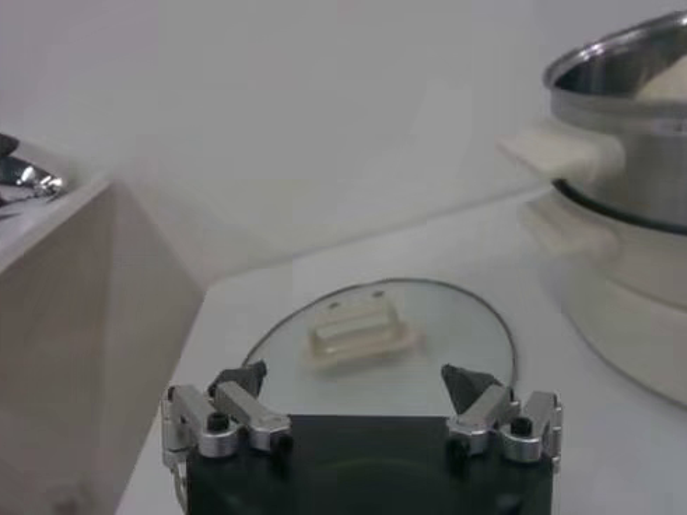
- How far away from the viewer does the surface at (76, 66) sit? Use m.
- 0.574 m.
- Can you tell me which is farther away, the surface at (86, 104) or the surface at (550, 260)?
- The surface at (86, 104).
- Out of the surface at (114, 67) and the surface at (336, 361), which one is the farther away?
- The surface at (114, 67).
